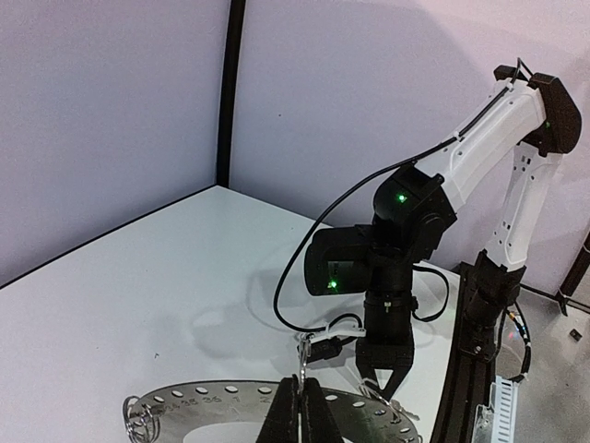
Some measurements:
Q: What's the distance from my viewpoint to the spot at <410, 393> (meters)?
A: 0.372 meters from the camera.
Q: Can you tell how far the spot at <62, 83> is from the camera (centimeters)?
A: Roughly 43.5 centimeters from the viewpoint.
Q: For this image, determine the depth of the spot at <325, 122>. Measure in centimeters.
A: It's 74.0 centimeters away.
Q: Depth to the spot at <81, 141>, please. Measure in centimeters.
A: Maybe 52.0 centimeters.
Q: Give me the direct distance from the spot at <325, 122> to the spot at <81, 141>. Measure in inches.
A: 21.8 inches
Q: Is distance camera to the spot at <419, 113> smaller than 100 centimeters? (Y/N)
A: Y
